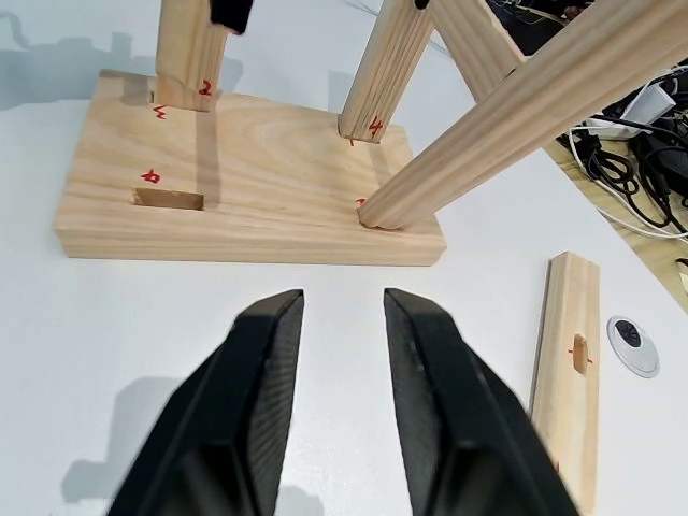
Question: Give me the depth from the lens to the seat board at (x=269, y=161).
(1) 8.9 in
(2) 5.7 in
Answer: (1)

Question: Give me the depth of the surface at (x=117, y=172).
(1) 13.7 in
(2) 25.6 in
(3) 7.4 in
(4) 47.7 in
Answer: (3)

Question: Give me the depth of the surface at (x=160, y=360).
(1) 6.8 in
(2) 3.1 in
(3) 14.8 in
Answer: (1)

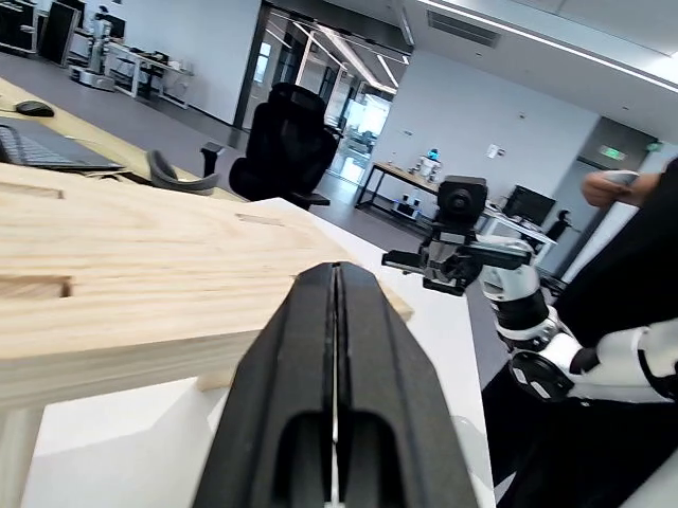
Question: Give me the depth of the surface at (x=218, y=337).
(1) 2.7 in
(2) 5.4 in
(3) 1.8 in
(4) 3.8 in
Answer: (2)

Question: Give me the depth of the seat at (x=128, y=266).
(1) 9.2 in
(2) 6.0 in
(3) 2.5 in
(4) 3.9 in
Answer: (2)

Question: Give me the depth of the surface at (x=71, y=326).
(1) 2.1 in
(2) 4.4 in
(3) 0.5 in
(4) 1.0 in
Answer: (2)

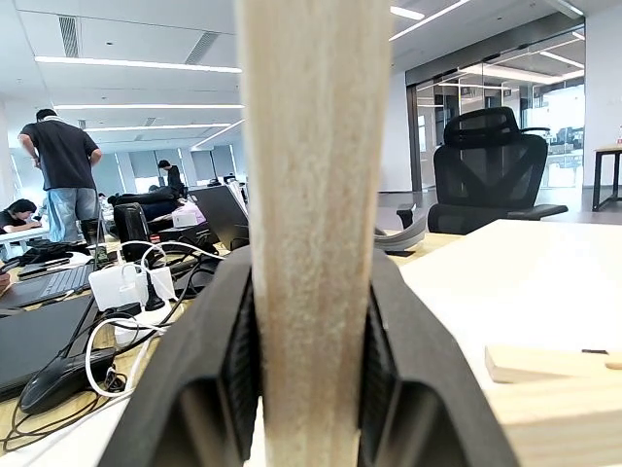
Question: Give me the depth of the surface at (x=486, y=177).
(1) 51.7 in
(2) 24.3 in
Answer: (1)

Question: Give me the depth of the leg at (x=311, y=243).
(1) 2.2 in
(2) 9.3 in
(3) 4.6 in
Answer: (1)

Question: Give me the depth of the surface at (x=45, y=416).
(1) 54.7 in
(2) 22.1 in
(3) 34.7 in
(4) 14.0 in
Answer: (4)

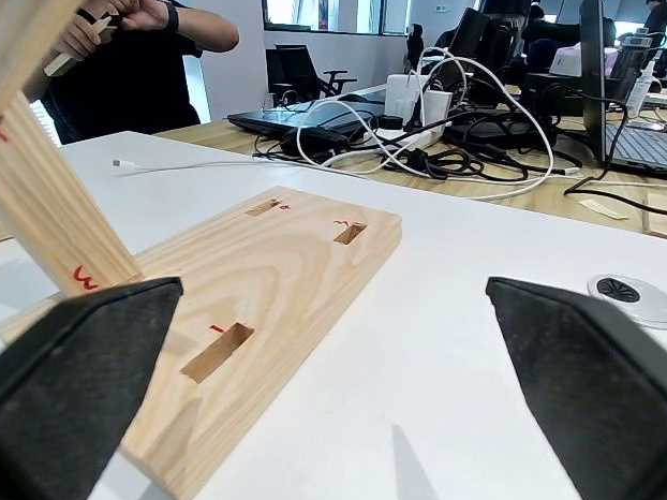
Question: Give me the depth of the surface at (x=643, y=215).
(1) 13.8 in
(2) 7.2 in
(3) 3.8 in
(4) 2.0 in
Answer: (1)

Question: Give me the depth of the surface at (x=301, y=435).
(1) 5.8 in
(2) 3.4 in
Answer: (1)

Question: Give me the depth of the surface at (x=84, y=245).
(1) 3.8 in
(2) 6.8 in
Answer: (2)

